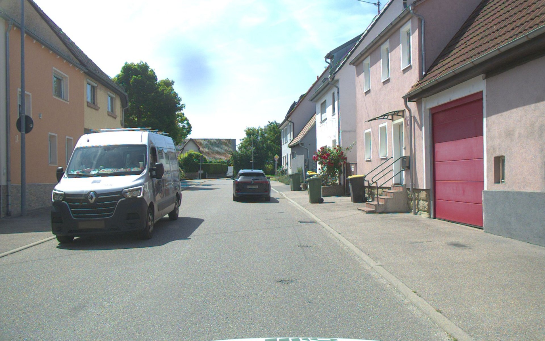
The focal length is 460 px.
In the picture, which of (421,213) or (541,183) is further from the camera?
(421,213)

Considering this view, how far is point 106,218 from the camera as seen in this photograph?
9818mm

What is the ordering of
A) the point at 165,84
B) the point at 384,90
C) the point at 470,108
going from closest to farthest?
the point at 470,108
the point at 384,90
the point at 165,84

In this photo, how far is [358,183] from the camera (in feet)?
60.3

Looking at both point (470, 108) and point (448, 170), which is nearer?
point (470, 108)

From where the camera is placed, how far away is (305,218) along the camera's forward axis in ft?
46.8

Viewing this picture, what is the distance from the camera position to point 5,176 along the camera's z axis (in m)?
14.7

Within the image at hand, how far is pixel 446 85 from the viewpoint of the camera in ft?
38.7

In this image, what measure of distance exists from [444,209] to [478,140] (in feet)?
8.03

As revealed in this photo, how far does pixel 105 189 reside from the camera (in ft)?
32.7

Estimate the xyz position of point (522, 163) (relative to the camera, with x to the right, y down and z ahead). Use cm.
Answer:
(477, -7, 892)

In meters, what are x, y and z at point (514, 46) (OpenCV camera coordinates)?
(4.38, -2.14, 8.47)

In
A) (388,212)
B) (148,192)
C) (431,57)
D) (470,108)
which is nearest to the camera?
(148,192)

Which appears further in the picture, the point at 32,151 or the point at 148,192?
the point at 32,151

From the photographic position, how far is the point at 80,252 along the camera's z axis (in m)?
8.84

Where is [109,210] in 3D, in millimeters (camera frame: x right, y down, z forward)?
(-3667, 888, 10017)

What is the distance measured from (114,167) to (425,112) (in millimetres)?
8689

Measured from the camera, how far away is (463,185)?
11486 millimetres

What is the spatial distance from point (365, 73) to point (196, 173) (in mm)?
47660

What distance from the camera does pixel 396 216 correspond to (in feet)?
44.3

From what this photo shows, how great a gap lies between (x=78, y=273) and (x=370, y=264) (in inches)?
181

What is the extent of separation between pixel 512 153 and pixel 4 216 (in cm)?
1459

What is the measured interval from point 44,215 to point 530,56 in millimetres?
14928
